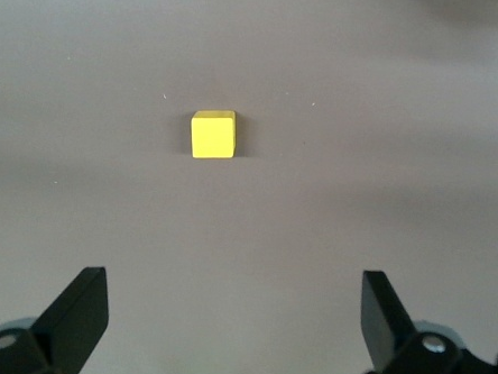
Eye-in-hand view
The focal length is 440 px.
Which way and how far, on each of its three axes, should the hand travel to reach the yellow block (cm)? Round it.
5 centimeters left, 1 centimeter up, 36 centimeters forward
